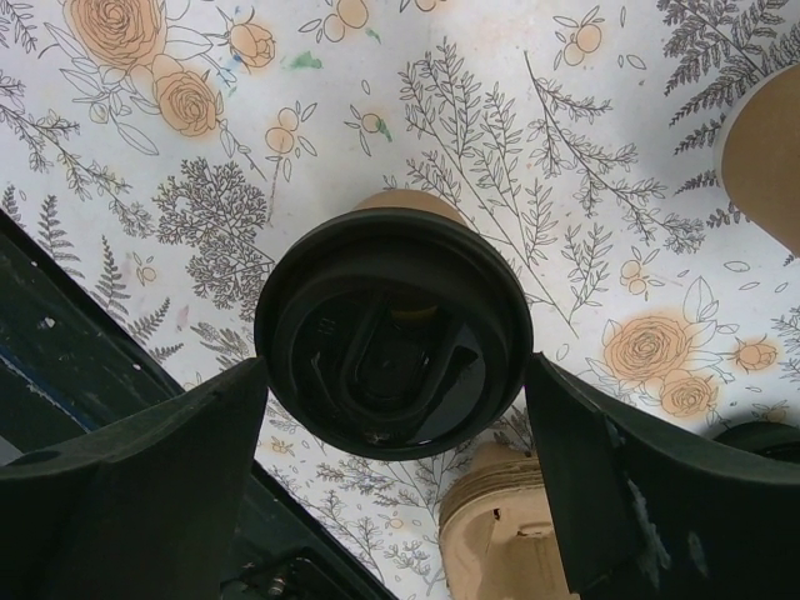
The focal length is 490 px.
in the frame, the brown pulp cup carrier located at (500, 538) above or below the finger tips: below
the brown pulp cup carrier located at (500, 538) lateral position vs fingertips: 0.062 m to the right
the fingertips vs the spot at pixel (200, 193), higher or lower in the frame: lower
